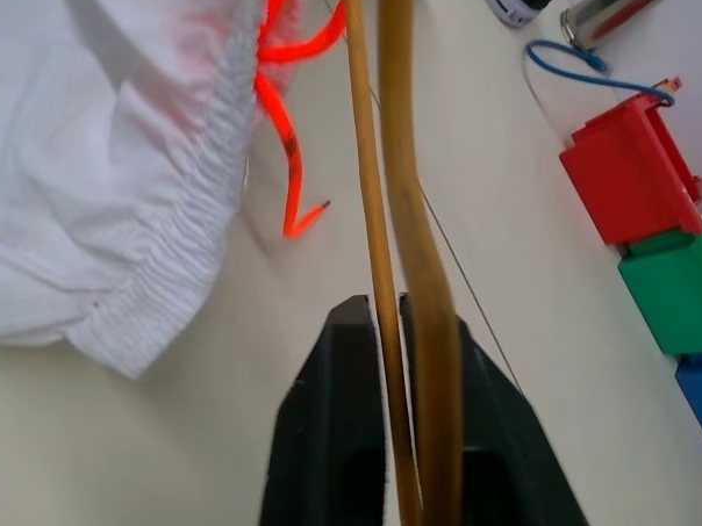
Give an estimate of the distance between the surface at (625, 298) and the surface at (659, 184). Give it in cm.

~11.0 cm.

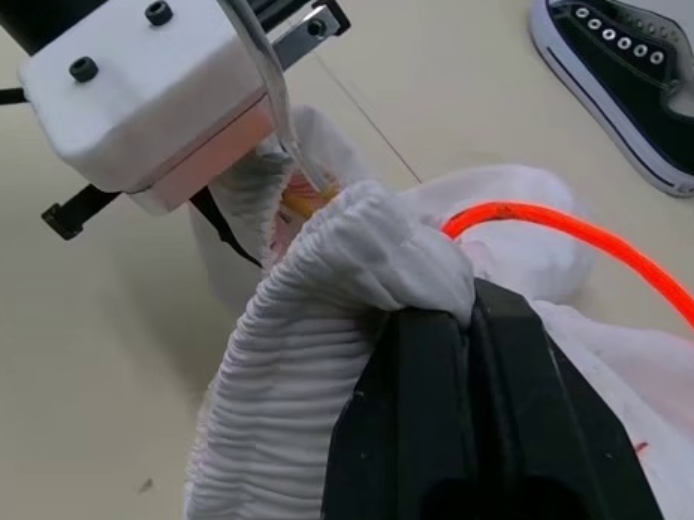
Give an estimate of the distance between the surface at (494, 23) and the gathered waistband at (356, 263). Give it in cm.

~55.2 cm.

